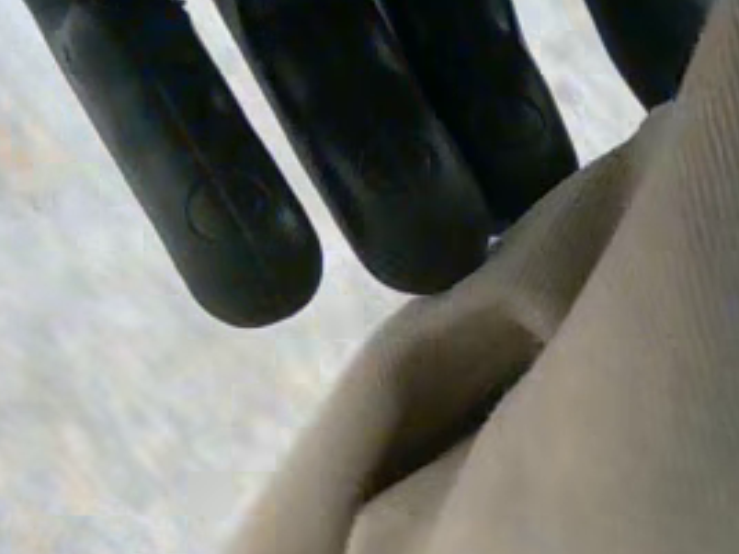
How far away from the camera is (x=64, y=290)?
709 millimetres

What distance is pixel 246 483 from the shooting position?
0.721 m

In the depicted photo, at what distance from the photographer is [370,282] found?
738mm

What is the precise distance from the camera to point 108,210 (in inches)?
28.11

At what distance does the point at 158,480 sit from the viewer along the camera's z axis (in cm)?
71.5

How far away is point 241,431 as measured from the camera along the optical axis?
28.47 inches

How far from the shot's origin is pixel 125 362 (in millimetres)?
713

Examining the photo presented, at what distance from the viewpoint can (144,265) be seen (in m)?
0.716

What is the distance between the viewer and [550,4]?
0.761 metres

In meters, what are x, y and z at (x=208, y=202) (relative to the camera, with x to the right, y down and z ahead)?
(-0.017, -0.008, 0.125)
